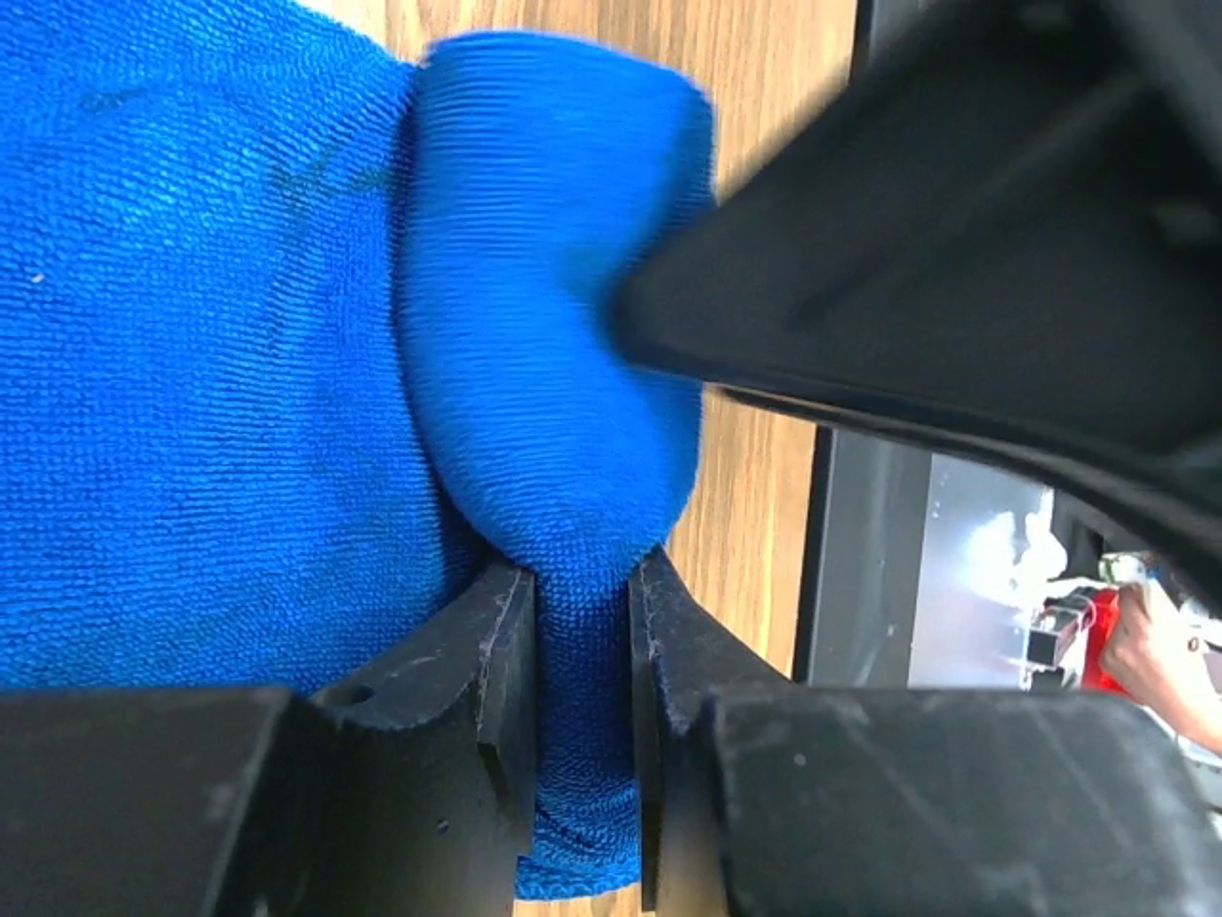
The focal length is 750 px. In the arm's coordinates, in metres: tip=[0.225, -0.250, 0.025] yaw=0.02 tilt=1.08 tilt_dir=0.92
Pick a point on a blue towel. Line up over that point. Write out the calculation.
Blue towel: at (312, 268)
Spot straight below the gripper: (529, 538)
Error right in the image ≈ -0.047 m
Error up in the image ≈ 0.052 m
Image right, in the arm's axes = (cos(yaw), sin(yaw)) = (cos(0.02), sin(0.02)) = (1.000, 0.020)
Image up, in the arm's axes = (-sin(yaw), cos(yaw)) = (-0.020, 1.000)
Move = error right × image right + error up × image up = -0.047 × (1.000, 0.020) + 0.052 × (-0.020, 1.000) = (-0.048, 0.051) m
Goal = tip + move = (0.225, -0.250) + (-0.048, 0.051) = (0.177, -0.199) m
Distance to move = √((-0.048)² + 0.051²) = 0.070 m
Lined up before the move (within 0.02 m)? 0.070 ≥ 0.02, so no
